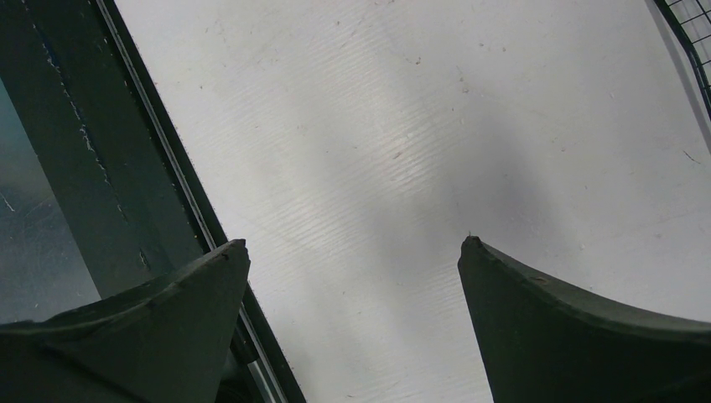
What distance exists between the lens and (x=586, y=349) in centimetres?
6.8

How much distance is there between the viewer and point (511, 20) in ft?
0.858

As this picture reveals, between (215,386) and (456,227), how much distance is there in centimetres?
21.1

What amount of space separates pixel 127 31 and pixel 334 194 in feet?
0.808

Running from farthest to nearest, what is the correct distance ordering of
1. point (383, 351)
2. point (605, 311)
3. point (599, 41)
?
point (383, 351), point (599, 41), point (605, 311)

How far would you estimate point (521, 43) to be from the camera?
261 mm

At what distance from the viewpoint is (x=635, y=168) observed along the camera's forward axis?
9.97 inches

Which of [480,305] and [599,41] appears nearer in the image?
[480,305]

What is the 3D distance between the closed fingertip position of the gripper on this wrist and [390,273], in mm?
155

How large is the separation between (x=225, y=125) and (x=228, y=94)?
27 mm

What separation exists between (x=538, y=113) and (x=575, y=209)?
0.246 ft

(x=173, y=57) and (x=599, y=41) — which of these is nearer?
(x=599, y=41)

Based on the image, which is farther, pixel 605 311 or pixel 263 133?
pixel 263 133

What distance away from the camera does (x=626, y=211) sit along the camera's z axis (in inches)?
10.10

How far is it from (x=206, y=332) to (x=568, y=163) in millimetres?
261

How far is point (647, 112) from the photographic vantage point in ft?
0.816

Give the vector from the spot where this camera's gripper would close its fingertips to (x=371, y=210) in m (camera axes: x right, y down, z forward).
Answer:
(0.013, -0.013, 0.146)

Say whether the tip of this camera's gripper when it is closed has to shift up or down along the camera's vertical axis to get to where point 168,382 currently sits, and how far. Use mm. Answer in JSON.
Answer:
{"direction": "down", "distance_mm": 25}

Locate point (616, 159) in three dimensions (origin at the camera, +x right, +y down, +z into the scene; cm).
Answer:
(18.5, -3.3, 25.5)

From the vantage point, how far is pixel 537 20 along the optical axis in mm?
258

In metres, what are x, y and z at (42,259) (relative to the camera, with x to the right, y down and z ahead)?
(-0.328, 0.057, 0.375)

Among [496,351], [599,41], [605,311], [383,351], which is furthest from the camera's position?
[383,351]

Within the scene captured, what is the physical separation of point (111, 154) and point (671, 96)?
0.461 m

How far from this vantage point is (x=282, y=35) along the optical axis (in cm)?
29.8

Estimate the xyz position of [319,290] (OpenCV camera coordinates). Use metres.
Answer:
(-0.031, 0.073, 0.311)

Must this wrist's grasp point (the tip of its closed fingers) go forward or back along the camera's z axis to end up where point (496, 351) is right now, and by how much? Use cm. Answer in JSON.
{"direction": "back", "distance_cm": 3.8}

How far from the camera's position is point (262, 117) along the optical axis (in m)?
0.308
